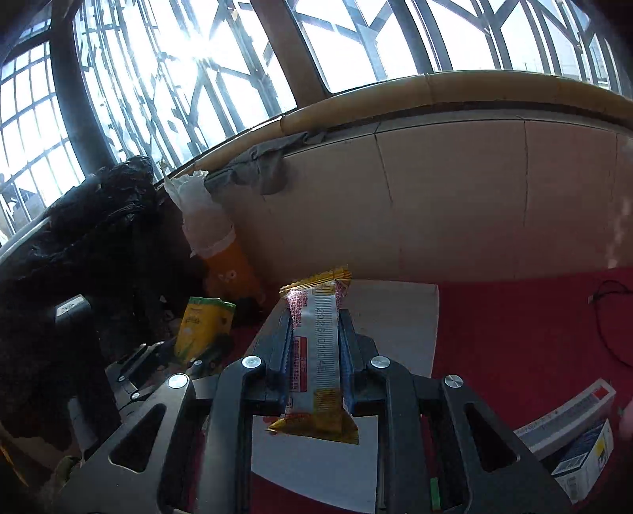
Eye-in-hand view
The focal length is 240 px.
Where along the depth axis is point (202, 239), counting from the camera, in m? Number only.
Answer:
0.360
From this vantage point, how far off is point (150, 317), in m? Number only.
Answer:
0.406
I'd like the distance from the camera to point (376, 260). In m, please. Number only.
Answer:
0.393
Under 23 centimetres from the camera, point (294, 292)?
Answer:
Yes
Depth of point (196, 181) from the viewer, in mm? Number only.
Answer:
336
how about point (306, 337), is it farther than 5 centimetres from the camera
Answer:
Yes
